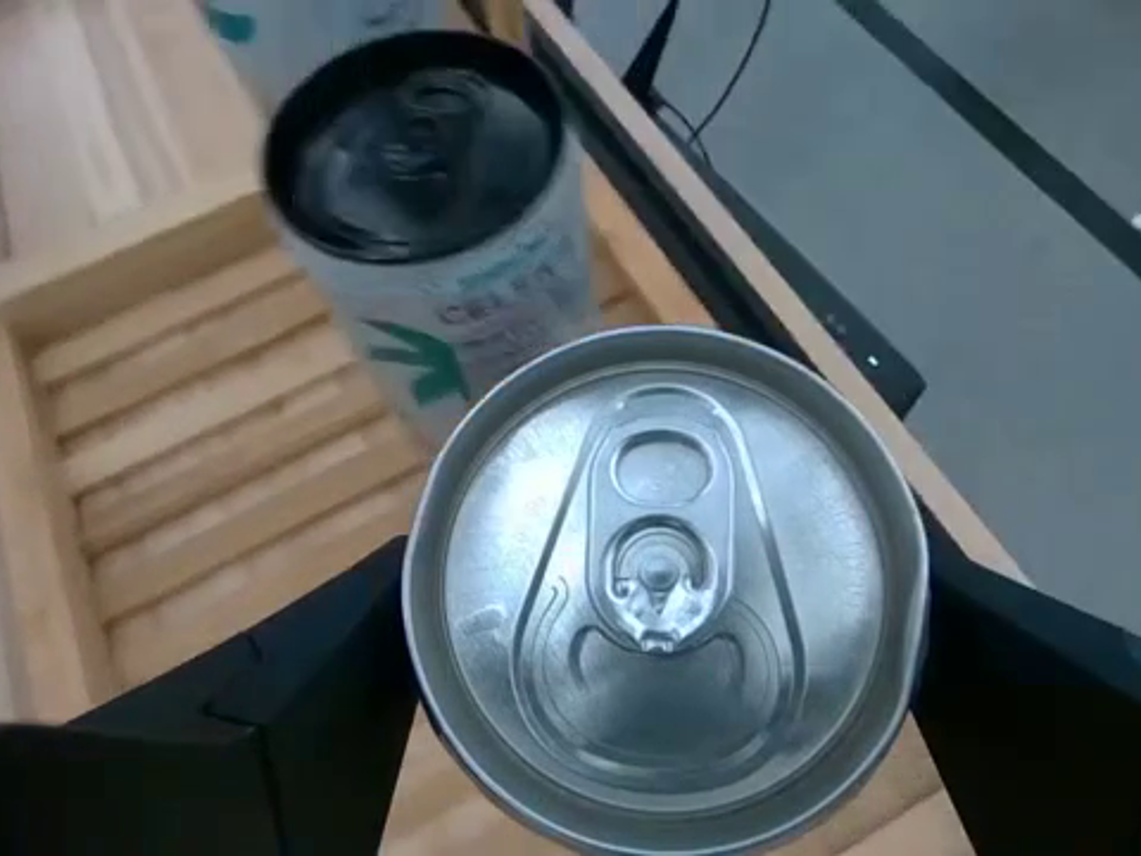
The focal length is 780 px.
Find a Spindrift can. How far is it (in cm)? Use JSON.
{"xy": [421, 146], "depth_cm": 13.9}
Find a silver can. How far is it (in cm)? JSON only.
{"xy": [664, 567], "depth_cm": 8.4}
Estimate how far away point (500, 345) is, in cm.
14.8
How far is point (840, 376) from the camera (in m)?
0.280
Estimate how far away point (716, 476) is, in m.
0.088
